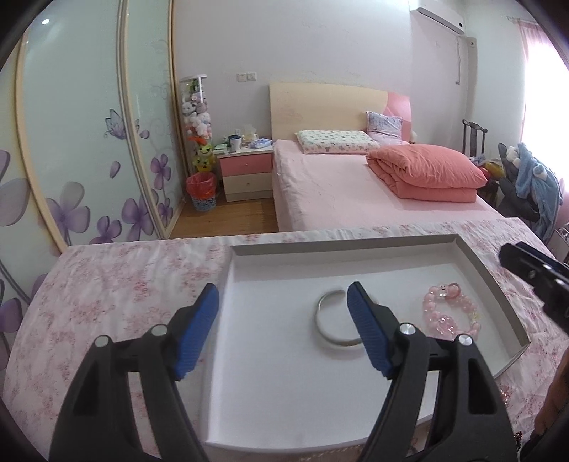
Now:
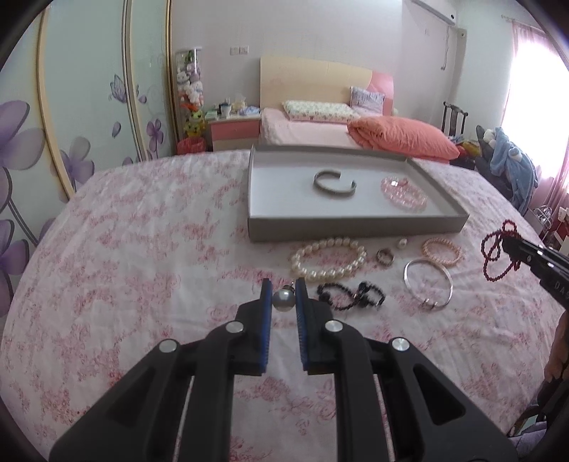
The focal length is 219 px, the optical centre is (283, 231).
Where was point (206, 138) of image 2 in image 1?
[216, 173]
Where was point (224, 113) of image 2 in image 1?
[234, 146]
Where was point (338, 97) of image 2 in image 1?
[353, 123]
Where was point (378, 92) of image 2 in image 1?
[395, 116]
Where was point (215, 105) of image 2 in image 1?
[225, 137]
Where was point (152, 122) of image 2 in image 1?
[156, 157]
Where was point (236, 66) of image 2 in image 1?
[244, 94]
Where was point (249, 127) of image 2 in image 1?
[261, 160]
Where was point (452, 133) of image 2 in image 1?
[473, 154]
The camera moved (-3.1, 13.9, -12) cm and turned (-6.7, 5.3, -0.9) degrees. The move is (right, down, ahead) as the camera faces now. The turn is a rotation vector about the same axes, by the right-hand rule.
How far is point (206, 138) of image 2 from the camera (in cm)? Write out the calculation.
Match in image 1: (216, 173)
Lens distortion: too large to triangulate
Estimated depth ≈ 186.3 cm
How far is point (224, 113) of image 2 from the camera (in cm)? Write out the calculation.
Match in image 1: (234, 146)
Lens distortion: too large to triangulate
Estimated depth ≈ 171.5 cm
